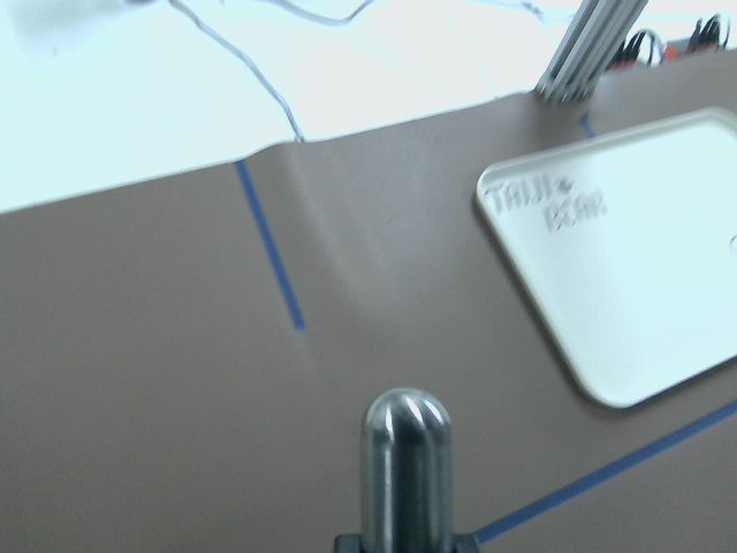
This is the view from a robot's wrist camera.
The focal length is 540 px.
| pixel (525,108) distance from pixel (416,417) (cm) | 57.5 |
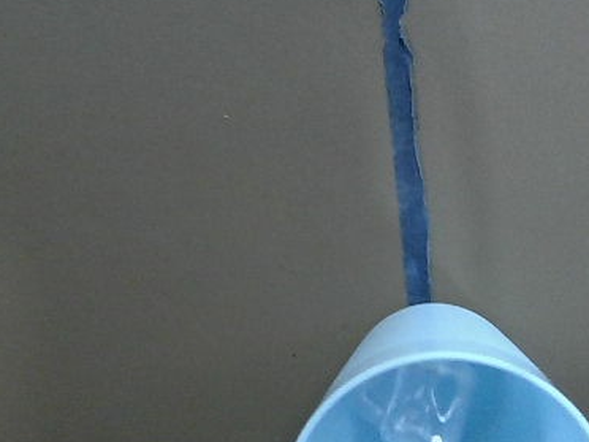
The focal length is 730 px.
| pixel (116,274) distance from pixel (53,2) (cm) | 9.3 |
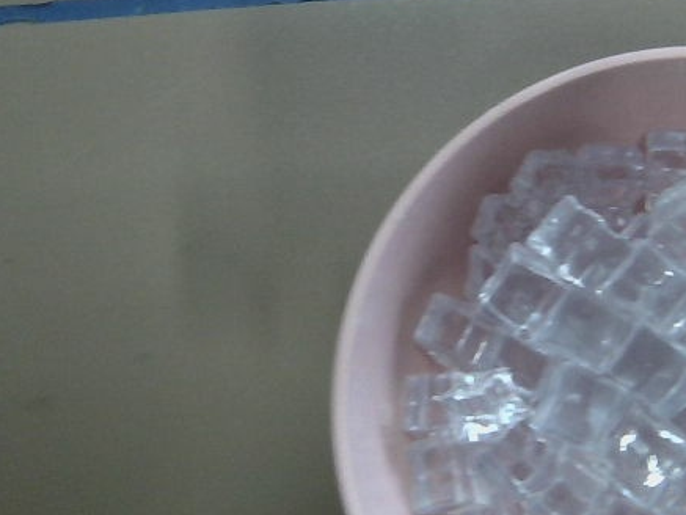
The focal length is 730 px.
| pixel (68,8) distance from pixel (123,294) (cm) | 13.2 |
